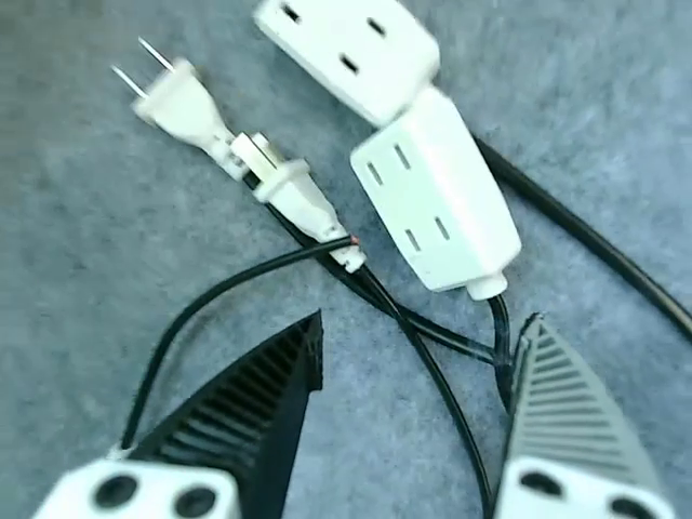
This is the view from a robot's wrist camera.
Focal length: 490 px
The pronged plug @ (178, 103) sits 15.5 cm from the camera.
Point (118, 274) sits 18.4 cm from the camera.
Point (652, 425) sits 15.2 cm from the camera.
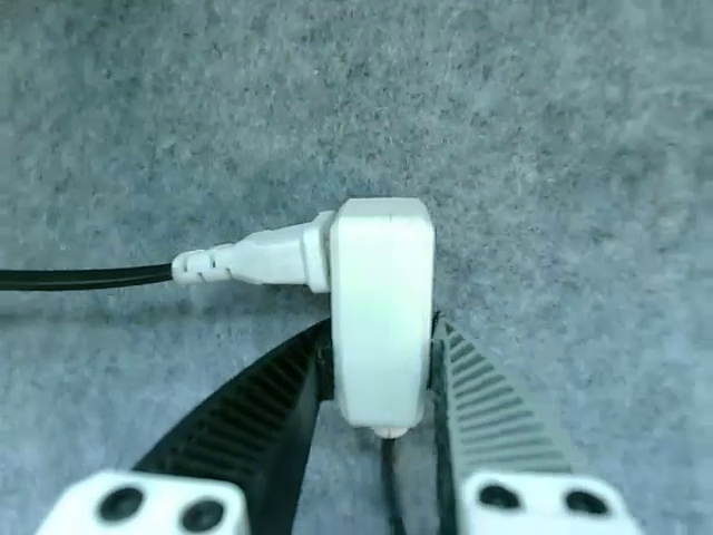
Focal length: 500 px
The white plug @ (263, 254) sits 12.7 cm from the camera.
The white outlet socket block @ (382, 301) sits 11.1 cm from the camera.
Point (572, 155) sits 12.4 cm from the camera.
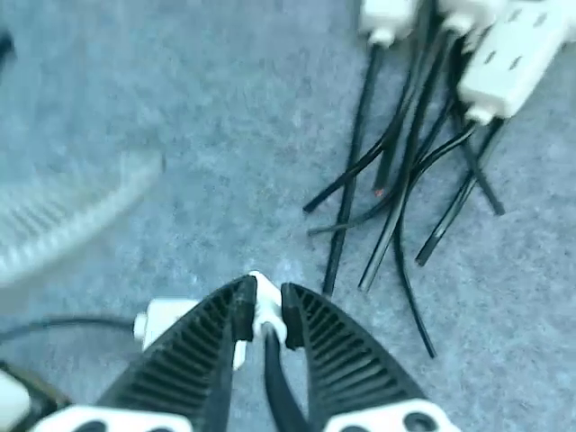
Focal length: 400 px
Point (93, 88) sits 23.0 cm from the camera.
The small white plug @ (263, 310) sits 12.2 cm from the camera.
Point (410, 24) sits 20.3 cm from the camera.
